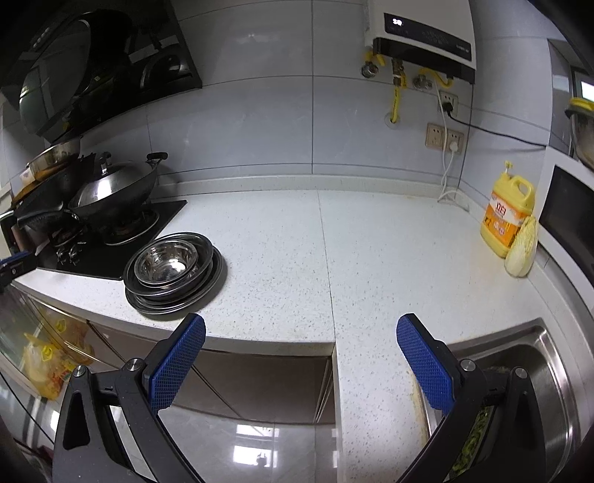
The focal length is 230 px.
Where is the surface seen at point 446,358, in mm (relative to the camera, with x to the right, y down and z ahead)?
(59, 42, 68)

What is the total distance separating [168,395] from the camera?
66mm

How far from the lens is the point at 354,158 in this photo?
734mm

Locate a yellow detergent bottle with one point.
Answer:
(507, 219)

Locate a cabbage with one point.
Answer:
(524, 245)

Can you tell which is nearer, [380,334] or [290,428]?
[380,334]

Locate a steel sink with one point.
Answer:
(548,378)

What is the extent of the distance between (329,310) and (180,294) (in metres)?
0.249

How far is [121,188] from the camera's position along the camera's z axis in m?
0.449

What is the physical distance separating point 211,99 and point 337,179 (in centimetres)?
52.8

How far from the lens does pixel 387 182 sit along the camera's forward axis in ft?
2.491

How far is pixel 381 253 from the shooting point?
49.0 cm

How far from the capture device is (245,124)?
670mm

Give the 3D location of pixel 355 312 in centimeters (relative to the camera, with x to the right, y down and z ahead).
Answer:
(9.6, 10.2, 36.0)

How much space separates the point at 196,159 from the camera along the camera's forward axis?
2.422ft

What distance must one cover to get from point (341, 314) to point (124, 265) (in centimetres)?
51.7

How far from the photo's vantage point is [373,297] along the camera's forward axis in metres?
0.385

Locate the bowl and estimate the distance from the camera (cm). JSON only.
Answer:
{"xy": [166, 261], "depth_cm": 42.3}

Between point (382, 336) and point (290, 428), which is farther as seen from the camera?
point (290, 428)

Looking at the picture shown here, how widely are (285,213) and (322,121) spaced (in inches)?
13.38

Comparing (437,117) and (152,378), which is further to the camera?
(437,117)
